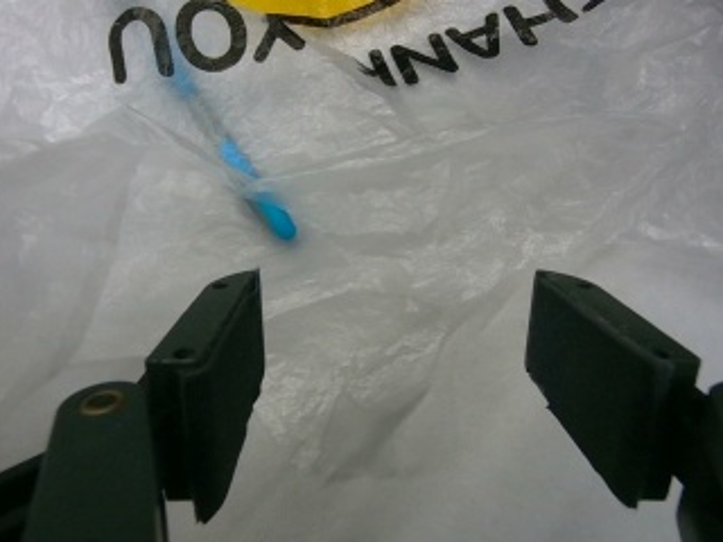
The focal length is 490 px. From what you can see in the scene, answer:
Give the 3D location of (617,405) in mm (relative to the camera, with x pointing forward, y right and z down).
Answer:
(78, 41, 21)

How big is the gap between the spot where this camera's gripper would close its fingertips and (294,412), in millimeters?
56

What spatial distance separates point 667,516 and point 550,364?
0.066m

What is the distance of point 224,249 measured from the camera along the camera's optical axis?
0.174 m

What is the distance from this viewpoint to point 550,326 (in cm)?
9.6

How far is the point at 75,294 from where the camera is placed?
16.5 cm

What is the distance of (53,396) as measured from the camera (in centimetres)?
15.0

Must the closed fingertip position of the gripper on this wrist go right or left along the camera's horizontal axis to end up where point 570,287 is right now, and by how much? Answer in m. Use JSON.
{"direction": "right", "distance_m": 0.032}

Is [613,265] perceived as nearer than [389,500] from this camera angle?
No

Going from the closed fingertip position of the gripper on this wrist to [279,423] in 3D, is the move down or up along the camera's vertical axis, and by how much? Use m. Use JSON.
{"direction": "down", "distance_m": 0.038}

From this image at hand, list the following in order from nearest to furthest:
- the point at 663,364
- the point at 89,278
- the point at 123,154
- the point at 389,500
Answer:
the point at 663,364 → the point at 389,500 → the point at 89,278 → the point at 123,154

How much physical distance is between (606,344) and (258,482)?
10.2 centimetres

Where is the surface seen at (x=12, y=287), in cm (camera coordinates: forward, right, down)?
(16.6, -12.0, 0.6)

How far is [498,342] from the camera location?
15.6 centimetres

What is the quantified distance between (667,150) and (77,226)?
0.226 metres

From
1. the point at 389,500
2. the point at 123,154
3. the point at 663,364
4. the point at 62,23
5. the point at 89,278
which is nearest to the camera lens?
the point at 663,364

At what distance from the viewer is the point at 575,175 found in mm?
186

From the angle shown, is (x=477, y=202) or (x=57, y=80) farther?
(x=57, y=80)

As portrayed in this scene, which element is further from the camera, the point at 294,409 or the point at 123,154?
the point at 123,154

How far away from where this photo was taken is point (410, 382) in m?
0.150

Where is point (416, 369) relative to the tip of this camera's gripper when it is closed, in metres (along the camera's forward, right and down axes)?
(0.039, 0.009, 0.023)

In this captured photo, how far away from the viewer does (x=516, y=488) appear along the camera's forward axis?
0.136m

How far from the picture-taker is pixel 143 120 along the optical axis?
202 mm

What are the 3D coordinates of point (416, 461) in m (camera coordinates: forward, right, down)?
(0.140, 0.016, 0.055)

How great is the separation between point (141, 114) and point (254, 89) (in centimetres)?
4.8

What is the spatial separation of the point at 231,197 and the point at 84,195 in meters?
0.056
